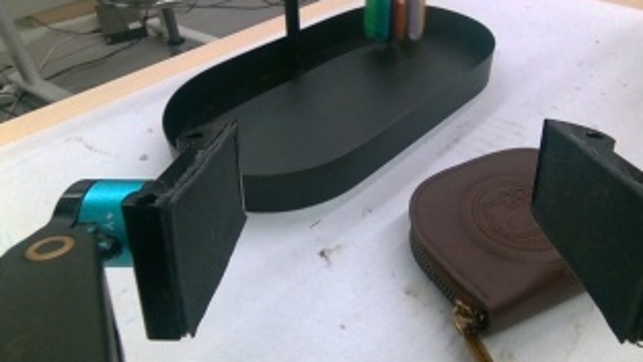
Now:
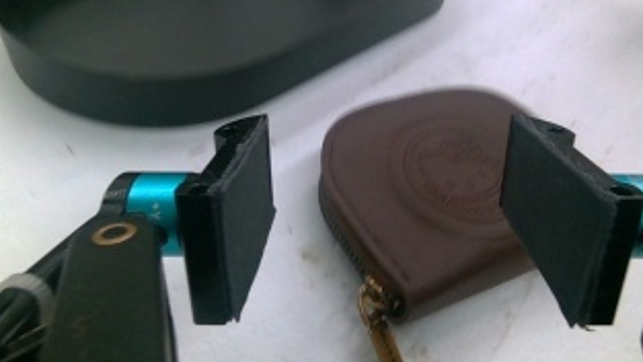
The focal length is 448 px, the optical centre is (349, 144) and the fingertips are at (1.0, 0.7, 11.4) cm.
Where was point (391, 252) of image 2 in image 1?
[472, 279]
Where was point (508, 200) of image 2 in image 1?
[541, 210]
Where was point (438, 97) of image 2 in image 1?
[495, 158]
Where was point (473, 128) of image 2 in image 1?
[525, 179]
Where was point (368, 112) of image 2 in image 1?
[440, 177]
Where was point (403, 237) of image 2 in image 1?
[480, 267]
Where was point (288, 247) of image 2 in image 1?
[394, 287]
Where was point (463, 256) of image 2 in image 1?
[529, 276]
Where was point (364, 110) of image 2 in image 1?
[437, 177]
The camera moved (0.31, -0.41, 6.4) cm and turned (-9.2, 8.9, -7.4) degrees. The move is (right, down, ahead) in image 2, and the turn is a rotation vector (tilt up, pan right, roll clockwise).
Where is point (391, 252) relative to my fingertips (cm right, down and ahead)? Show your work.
In image 1: (472, 279)
Lens distortion: small
With the camera's turn undone = (472, 279) rotated by (9.2, -8.9, 7.4) degrees = (384, 210)
Disparity in y = 210 - 252 = -42 px
Pixels from centre = 210 - 144 = 66 px
Depth = (focal length · move down - pixels from centre · move ahead) / disparity = (448 · (-0.41) - 66 · 6.4) / (-42) = (-183.68 - 422.4) / (-42) = -606.08 / (-42) = 14.4 cm
Right of the camera = (x - centre x) · depth / focal length = (391 - 349) · 14.4 / 448 = 1.4 cm
Down from the camera = (y - centre y) · depth / focal length = (252 - 144) · 14.4 / 448 = 3.5 cm
Offset = (right, down, depth) - fingertips = (1.4, 3.5, 14.4) - (1.0, 0.7, 11.4) = (0.4, 2.8, 3.0) cm
Is that point where the fingertips would close? no
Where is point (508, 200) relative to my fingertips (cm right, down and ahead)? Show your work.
In image 1: (541, 210)
Lens distortion: small
With the camera's turn undone = (541, 210) rotated by (9.2, -8.9, 7.4) degrees = (456, 154)
Disparity in x = 456 - 508 = -52 px
Pixels from centre = 456 - 349 = 107 px
Depth = (focal length · move right - pixels from centre · move ahead) / disparity = (448 · 0.31 - 107 · 6.4) / (-52) = (138.88 - 684.8) / (-52) = -545.92 / (-52) = 10.5 cm
Right of the camera = (x - centre x) · depth / focal length = (508 - 349) · 10.5 / 448 = 3.7 cm
Down from the camera = (y - centre y) · depth / focal length = (200 - 144) · 10.5 / 448 = 1.3 cm
Offset = (right, down, depth) - fingertips = (3.7, 1.3, 10.5) - (1.0, 0.7, 11.4) = (2.7, 0.6, -0.9) cm
Is that point where the fingertips would close? maybe
